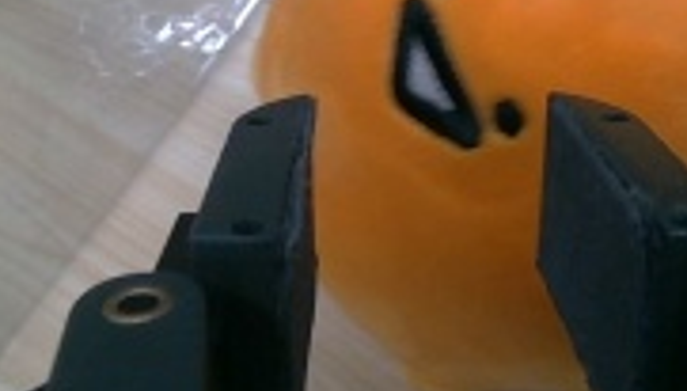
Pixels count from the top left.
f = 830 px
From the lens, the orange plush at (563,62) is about 109 mm away.
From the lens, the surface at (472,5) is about 130 mm away.
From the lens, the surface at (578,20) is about 112 mm away.
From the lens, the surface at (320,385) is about 231 mm away.
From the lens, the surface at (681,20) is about 112 mm away.
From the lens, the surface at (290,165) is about 87 mm away.
